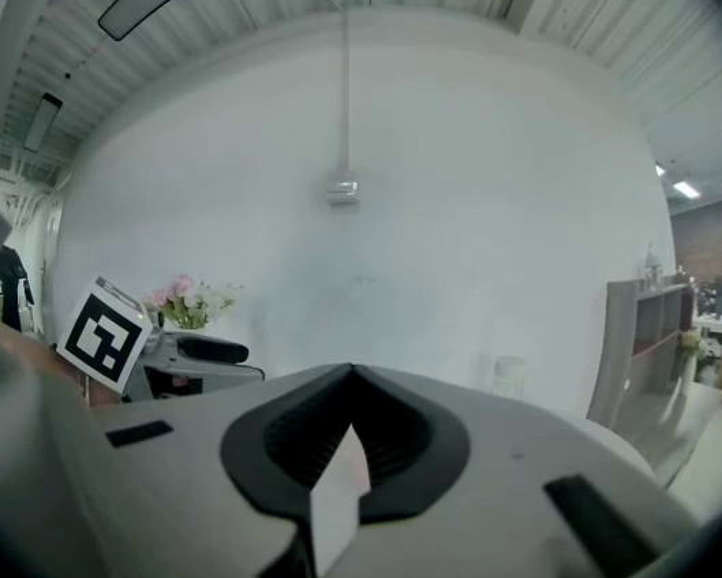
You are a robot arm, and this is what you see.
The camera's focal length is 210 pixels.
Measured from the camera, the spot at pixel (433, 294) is 57 cm away.
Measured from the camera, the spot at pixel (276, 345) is 61 cm away.
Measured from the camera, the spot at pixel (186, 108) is 60 cm away.
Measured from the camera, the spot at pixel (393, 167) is 56 cm away.
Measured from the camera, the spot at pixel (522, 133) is 52 cm away.
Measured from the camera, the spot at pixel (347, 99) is 56 cm away.
